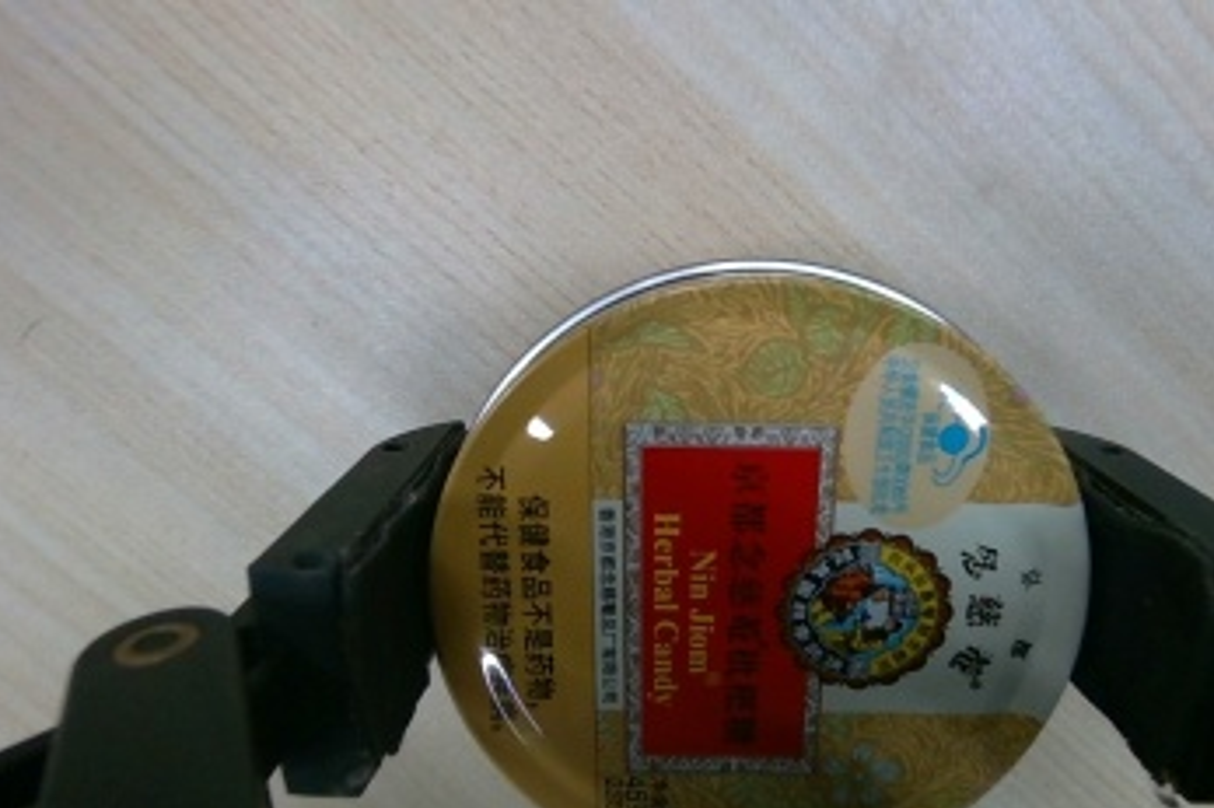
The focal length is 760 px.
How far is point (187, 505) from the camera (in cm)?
11.4
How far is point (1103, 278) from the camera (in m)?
0.105
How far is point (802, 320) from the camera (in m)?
0.065
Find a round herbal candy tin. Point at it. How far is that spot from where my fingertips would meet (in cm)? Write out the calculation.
Where the fingertips would meet: at (730, 463), depth ≈ 11.2 cm
Round herbal candy tin: at (760, 561), depth ≈ 6.9 cm
Forward = object depth - fingertip depth = 6.9 - 11.2 = -4.3 cm
Right of the fingertips ≈ -0.1 cm
Down from the fingertips ≈ 0.6 cm
Total distance = sqrt(forward^2 + right^2 + down^2) = sqrt((-4.3)^2 + (-0.1)^2 + 0.6^2) = 4.3 cm
